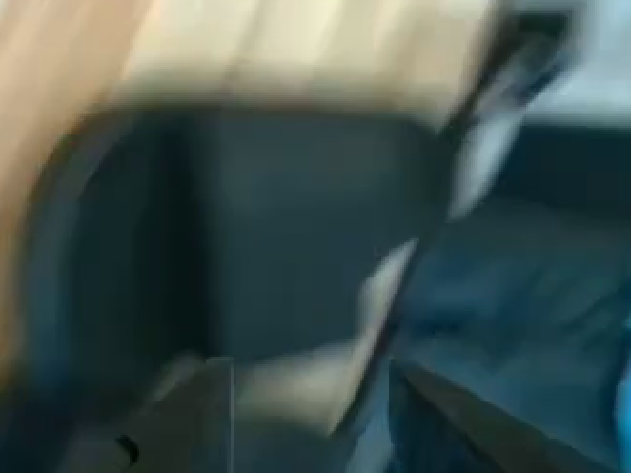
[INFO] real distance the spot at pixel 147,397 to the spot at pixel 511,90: 12.3 inches
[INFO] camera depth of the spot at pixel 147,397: 9.0 inches
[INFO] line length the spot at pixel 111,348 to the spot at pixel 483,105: 12.4 inches
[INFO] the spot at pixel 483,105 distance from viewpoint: 17.1 inches
